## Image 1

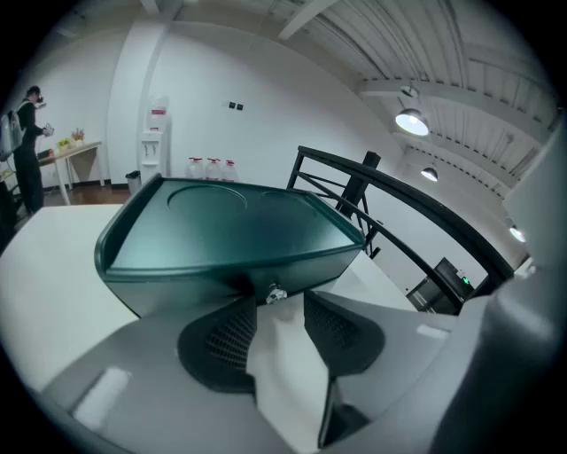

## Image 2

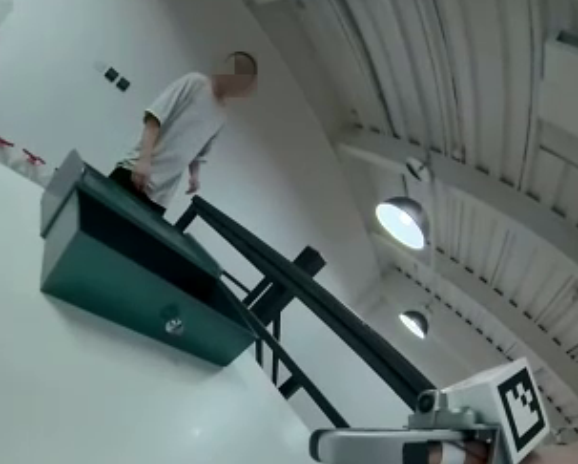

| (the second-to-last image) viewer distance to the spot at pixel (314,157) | 37.4 in |
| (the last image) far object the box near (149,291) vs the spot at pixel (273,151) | The spot at pixel (273,151) |
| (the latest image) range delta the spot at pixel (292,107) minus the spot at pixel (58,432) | 122.0 in |
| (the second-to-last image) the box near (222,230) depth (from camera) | 3.9 in |
